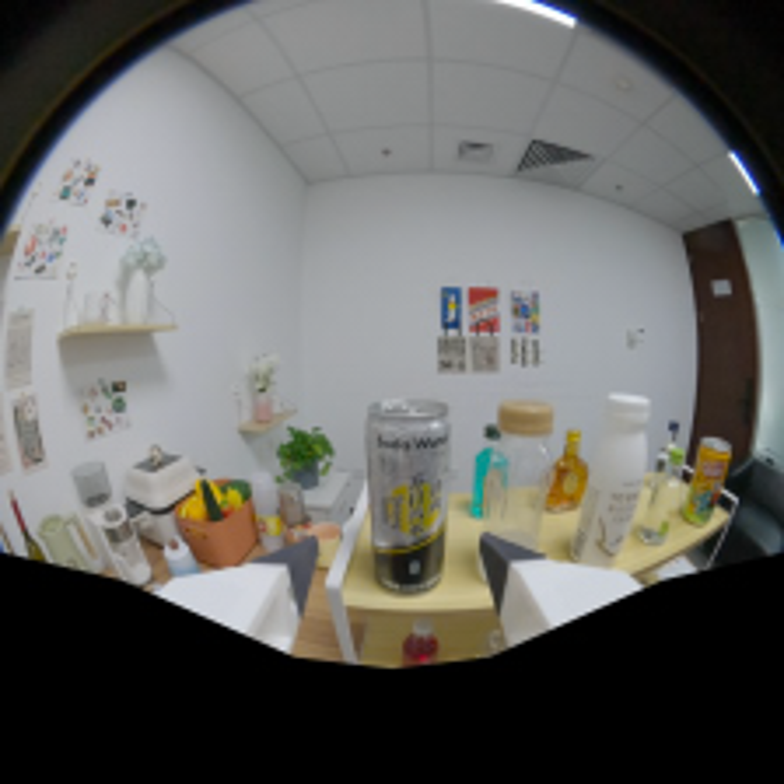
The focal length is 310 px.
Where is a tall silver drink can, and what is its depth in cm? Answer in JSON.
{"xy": [407, 495], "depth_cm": 17.8}
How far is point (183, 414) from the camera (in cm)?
91.2
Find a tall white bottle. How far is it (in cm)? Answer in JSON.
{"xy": [621, 460], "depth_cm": 17.4}
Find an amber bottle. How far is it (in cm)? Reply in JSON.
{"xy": [565, 474], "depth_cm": 29.0}
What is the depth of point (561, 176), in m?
1.527
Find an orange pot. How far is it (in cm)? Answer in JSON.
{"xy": [218, 523], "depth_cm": 55.1}
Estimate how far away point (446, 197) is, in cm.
178.2
